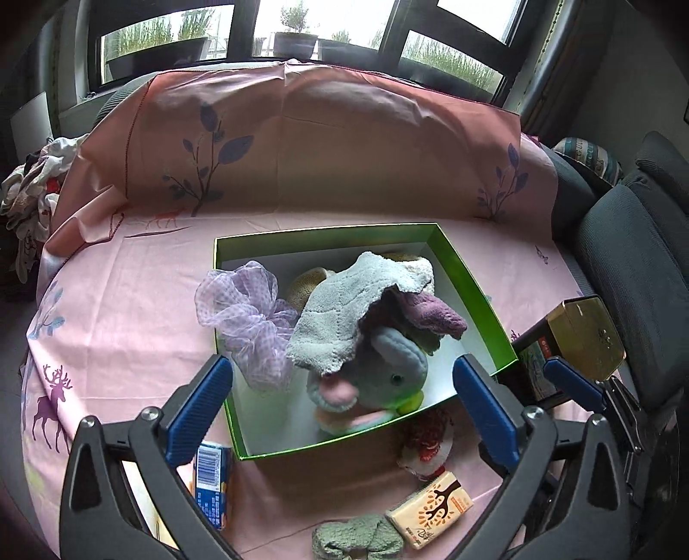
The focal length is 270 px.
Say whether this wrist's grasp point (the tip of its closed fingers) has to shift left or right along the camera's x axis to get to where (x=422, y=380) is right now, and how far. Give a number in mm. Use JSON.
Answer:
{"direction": "right", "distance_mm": 61}

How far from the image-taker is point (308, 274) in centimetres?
27.1

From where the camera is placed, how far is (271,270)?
0.28m

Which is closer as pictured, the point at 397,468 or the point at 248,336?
the point at 248,336

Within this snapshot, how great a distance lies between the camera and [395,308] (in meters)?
0.20

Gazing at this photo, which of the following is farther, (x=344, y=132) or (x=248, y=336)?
(x=344, y=132)

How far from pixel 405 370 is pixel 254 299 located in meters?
0.13

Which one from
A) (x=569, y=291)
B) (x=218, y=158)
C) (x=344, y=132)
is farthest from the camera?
(x=569, y=291)

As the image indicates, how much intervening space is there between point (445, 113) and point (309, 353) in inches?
19.78

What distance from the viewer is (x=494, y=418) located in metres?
0.07

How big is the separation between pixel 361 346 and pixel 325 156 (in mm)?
329

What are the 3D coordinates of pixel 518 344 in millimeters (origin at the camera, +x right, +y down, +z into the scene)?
(188, 68, 238)

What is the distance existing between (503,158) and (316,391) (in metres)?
0.56

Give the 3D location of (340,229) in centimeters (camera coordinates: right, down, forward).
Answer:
(-0.5, -5.7, 28.1)

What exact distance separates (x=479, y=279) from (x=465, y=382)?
33.7cm

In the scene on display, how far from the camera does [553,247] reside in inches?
22.43

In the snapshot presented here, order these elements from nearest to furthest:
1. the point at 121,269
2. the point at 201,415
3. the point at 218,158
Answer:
the point at 201,415 → the point at 121,269 → the point at 218,158

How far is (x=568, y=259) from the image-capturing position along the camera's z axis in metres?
0.58

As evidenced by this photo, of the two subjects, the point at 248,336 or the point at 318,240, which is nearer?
the point at 248,336

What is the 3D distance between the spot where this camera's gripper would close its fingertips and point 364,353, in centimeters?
6.9

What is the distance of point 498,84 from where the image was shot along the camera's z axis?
90.4 cm

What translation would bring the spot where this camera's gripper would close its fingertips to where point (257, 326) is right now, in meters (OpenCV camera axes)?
(-0.063, -0.003, 0.051)

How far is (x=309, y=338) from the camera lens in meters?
0.19

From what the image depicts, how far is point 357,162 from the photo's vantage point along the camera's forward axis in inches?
16.27

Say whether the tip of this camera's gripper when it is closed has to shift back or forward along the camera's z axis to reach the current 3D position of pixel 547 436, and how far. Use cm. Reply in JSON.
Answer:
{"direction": "back", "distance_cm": 7.8}

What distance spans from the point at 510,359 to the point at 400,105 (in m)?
0.43

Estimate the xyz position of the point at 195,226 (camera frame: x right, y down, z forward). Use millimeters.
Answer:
(-215, -80, 328)
